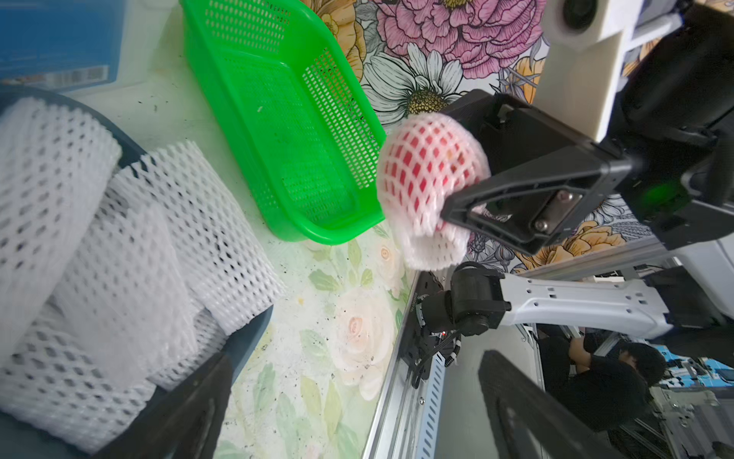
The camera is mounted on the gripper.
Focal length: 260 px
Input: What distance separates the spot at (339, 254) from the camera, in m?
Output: 0.407 metres.
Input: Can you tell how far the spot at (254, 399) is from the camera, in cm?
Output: 25.6 centimetres.
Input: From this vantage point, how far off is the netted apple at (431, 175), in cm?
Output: 14.4 centimetres.
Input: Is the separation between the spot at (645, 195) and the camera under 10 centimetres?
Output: No.
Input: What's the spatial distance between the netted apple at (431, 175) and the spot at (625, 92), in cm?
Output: 17.7 centimetres.
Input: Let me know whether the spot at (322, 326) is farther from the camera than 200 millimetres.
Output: Yes.
